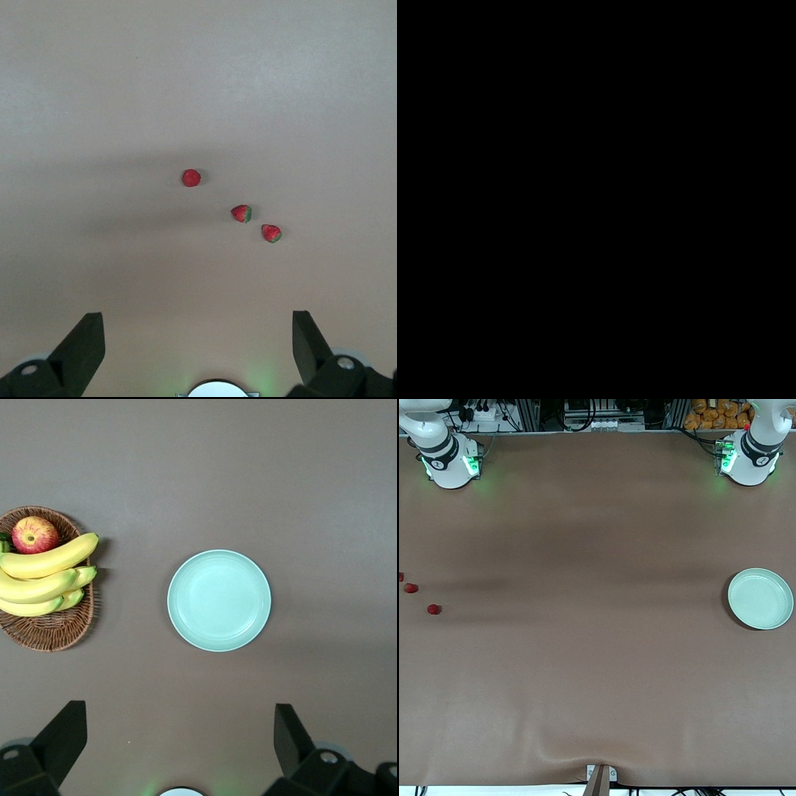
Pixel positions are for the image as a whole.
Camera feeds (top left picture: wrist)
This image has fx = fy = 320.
> The strawberries located at [242, 213]: how far in front of the fingers, along the direction the hand points?
[A] 41.7 centimeters
[B] 69.3 centimeters
A
> Which way must you shift to be aligned with the strawberries located at [242, 213]: left or right?
[A] left
[B] right
B
